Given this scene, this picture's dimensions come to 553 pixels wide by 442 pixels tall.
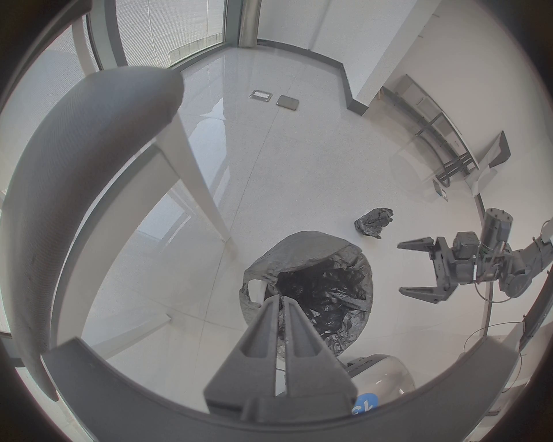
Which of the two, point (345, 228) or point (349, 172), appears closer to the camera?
point (345, 228)

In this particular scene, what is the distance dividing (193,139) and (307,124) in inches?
22.66

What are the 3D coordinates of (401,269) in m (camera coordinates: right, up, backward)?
(0.604, -0.230, -0.566)

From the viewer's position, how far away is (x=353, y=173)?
26.21 inches

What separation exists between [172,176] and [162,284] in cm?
44.0

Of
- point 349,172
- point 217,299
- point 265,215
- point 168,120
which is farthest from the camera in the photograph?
point 349,172

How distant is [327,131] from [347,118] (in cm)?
29.6

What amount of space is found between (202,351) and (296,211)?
0.572 meters

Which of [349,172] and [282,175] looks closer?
[282,175]

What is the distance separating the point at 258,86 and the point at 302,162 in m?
0.685

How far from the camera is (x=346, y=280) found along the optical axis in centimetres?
29.7

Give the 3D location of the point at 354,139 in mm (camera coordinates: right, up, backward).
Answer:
(466, 491, -760)

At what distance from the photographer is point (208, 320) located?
377mm

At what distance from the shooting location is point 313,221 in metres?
0.542

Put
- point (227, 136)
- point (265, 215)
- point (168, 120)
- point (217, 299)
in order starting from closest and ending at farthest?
point (168, 120), point (217, 299), point (265, 215), point (227, 136)

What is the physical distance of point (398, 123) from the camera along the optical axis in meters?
1.090

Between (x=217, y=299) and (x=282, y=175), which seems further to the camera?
(x=282, y=175)

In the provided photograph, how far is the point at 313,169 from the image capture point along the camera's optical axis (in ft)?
2.027

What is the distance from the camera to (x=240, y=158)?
1.842ft

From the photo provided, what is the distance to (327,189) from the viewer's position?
1.964ft

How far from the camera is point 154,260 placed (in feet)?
1.282

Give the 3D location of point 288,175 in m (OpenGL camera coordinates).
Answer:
(0.050, 0.187, -0.581)

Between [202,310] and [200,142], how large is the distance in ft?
2.092
